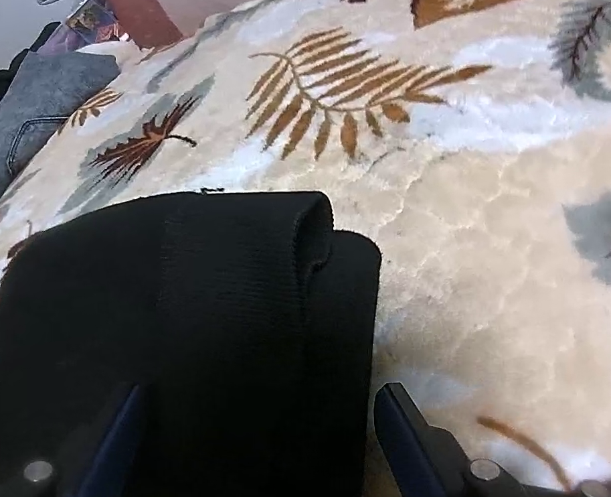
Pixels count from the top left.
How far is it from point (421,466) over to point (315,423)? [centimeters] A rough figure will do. 4cm.
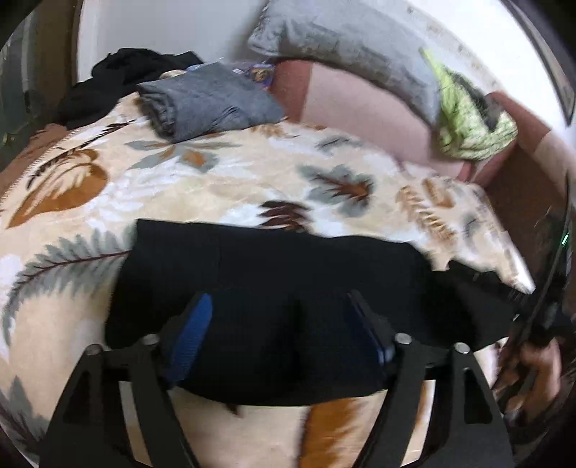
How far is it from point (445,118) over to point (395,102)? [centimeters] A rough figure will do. 18cm.
